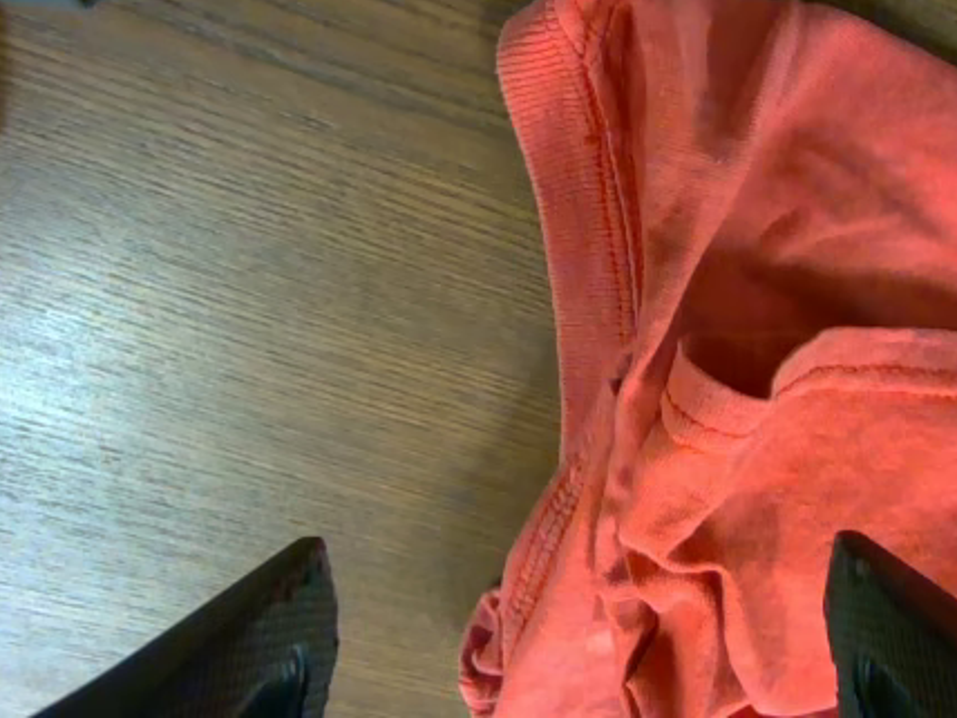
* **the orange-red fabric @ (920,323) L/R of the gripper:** right
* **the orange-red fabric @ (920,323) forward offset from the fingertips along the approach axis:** 7 cm
